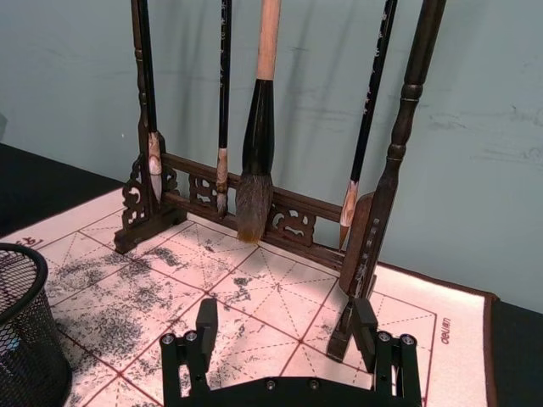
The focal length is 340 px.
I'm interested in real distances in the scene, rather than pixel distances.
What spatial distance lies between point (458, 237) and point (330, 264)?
16.2 cm

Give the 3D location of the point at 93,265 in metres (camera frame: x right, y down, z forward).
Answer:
(-0.188, 0.066, 0.355)

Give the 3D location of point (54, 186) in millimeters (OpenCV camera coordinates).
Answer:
(-335, -26, 517)

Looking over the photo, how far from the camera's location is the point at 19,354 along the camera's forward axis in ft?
0.61

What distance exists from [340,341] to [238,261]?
15.3 centimetres

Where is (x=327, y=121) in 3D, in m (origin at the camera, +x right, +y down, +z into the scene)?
(0.065, -0.093, 0.378)

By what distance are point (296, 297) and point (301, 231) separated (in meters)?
0.07

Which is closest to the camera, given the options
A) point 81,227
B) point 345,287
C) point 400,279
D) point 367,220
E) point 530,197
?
point 367,220

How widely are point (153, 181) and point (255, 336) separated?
19.2 centimetres

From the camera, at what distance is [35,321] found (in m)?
0.19

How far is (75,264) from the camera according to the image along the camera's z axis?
1.161 feet

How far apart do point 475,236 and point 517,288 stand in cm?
7.1

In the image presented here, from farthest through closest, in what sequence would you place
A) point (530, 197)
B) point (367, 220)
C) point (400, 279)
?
point (400, 279) → point (530, 197) → point (367, 220)

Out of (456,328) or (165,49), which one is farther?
(165,49)

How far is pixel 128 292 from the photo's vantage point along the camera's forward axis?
0.32 m

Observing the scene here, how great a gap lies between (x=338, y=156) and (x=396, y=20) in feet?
0.48

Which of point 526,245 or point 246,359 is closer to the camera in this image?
point 246,359

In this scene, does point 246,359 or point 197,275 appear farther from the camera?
point 197,275

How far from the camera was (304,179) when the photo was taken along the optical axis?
41.6cm

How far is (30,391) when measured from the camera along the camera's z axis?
0.645 ft

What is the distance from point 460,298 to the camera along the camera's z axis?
1.136 feet

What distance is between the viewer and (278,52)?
0.37 meters

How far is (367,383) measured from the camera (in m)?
0.25
